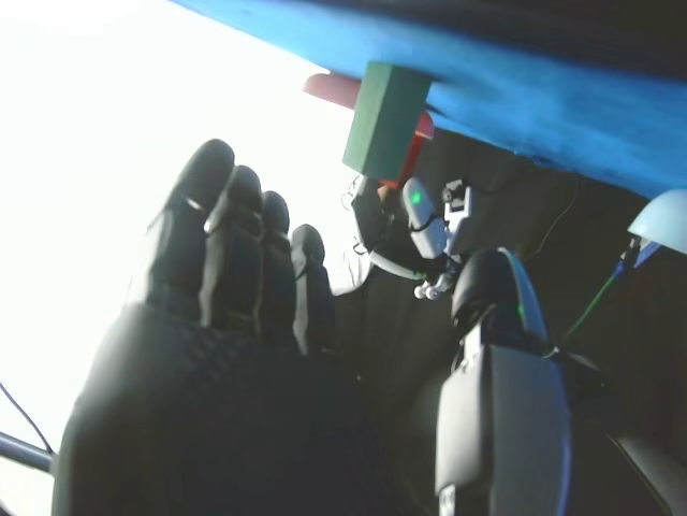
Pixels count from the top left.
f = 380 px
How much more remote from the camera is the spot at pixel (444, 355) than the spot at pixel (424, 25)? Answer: 94.7cm
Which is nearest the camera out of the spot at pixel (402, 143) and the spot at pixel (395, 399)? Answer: the spot at pixel (402, 143)
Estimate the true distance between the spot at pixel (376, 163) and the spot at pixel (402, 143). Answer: 1.9cm
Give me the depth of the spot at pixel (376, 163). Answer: 21.5cm
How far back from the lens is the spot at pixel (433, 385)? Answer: 106.9cm
